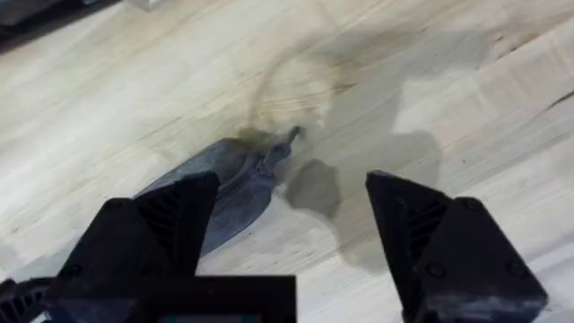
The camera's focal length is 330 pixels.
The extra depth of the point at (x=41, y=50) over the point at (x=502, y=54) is 5.4 cm.
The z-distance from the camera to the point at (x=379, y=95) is 30.6 cm.
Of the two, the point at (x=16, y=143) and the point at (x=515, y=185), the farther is the point at (x=16, y=143).
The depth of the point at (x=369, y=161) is 31.4 cm.
